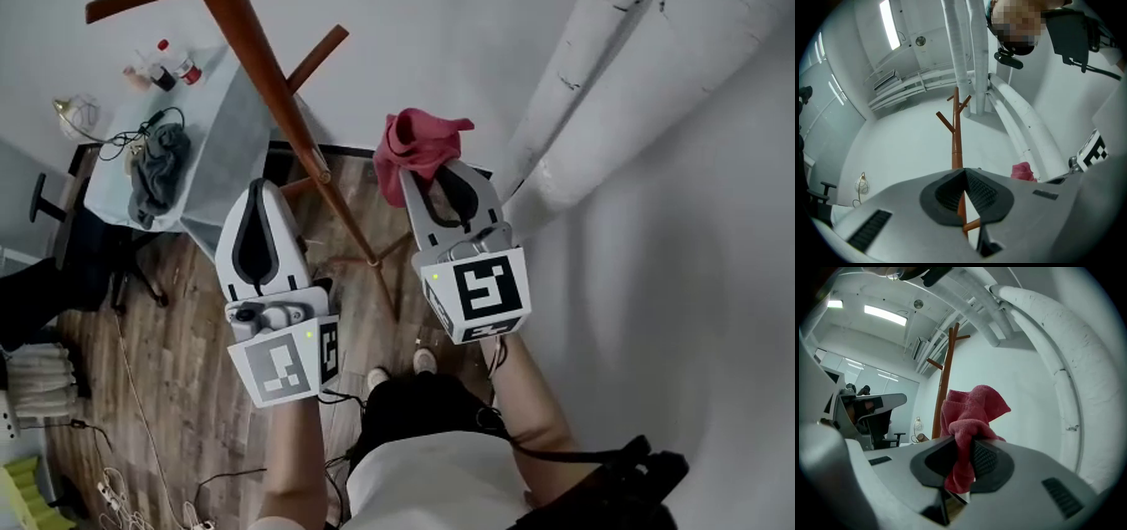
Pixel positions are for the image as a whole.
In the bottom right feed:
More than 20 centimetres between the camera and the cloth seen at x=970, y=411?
no

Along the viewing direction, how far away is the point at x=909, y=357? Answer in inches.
approximately 62.0 inches

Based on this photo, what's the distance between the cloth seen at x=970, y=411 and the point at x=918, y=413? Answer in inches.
approximately 77.0 inches

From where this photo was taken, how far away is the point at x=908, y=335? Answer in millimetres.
approximately 1242 millimetres

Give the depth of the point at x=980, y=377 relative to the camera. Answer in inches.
approximately 31.2 inches

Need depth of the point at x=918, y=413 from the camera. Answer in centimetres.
approximately 164.5 centimetres

